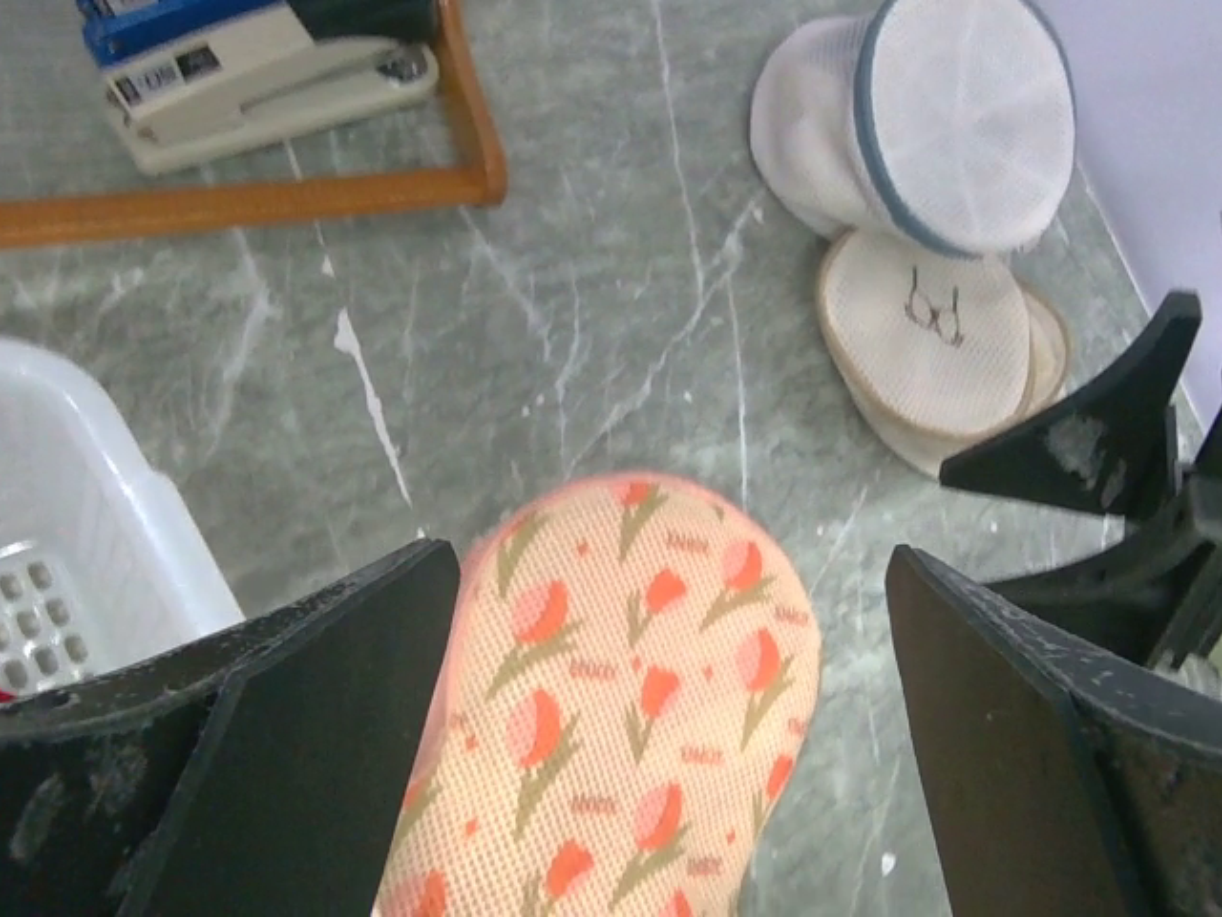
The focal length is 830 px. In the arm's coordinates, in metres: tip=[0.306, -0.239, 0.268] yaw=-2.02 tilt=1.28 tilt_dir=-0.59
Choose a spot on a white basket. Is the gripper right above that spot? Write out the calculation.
White basket: pixel (60, 581)
Spot straight below the gripper: (468, 674)
Gap right in the picture ≈ -0.153 m
Gap up in the picture ≈ 0.031 m
Picture right, in the arm's axes = (cos(yaw), sin(yaw)) = (cos(-2.02), sin(-2.02)) = (-0.434, -0.901)
Picture up, in the arm's axes = (-sin(yaw), cos(yaw)) = (0.901, -0.434)
Move = gap right · picture right + gap up · picture up = -0.153 · (-0.434, -0.901) + 0.031 · (0.901, -0.434) = (0.094, 0.124) m
New position = tip + move = (0.306, -0.239) + (0.094, 0.124) = (0.400, -0.115) m
Distance to move = √(0.094² + 0.124²) = 0.156 m
Lined up (within 0.02 m)? 0.156 ≥ 0.02, so no
